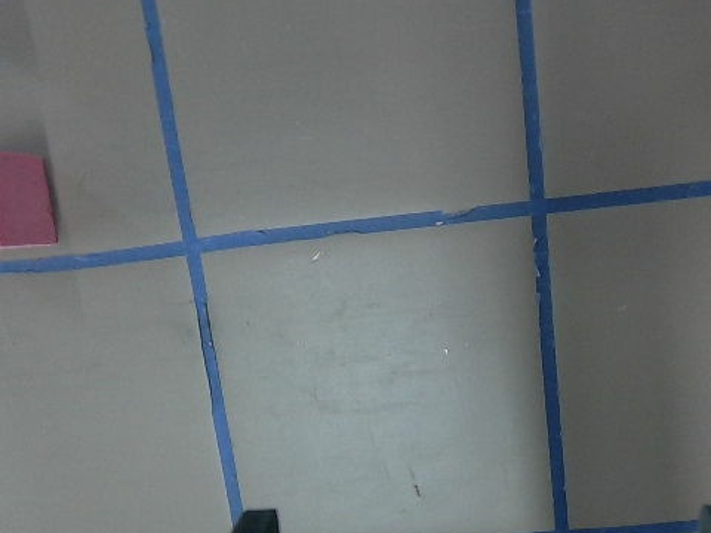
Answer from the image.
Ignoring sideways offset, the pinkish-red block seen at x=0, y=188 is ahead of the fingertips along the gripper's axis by 292 millimeters.
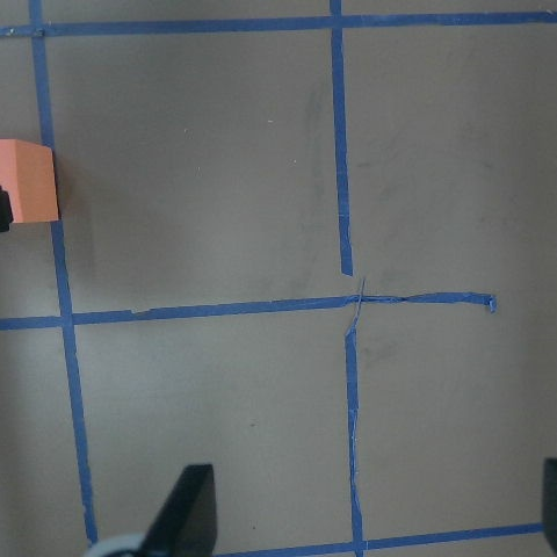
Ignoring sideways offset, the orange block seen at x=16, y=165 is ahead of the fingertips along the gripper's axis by 240 millimeters.
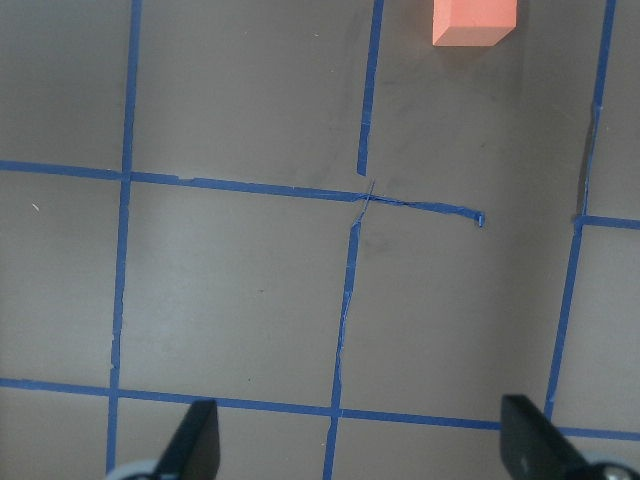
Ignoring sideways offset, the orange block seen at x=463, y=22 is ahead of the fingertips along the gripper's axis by 280 millimeters.
